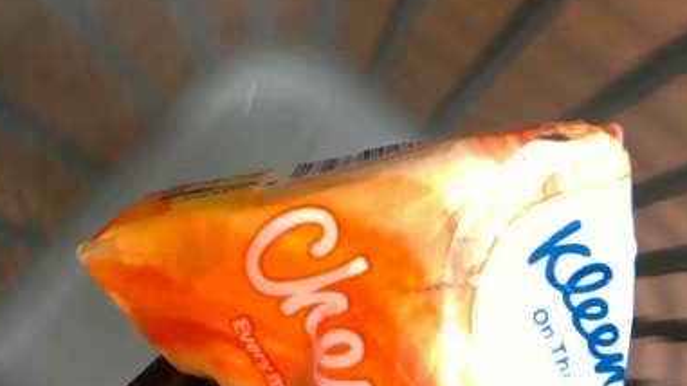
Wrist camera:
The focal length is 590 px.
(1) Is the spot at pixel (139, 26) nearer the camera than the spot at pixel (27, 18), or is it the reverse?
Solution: spot at pixel (27, 18)
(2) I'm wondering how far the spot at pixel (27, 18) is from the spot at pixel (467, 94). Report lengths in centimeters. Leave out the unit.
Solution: 15.3
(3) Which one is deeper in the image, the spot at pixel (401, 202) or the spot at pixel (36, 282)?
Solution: spot at pixel (36, 282)
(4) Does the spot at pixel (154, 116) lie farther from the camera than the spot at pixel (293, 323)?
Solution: Yes
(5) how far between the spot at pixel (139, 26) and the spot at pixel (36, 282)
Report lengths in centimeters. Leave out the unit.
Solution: 12.8
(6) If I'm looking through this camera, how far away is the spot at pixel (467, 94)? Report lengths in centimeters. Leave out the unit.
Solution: 22.8
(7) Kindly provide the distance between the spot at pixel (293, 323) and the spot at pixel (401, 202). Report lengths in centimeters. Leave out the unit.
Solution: 1.8
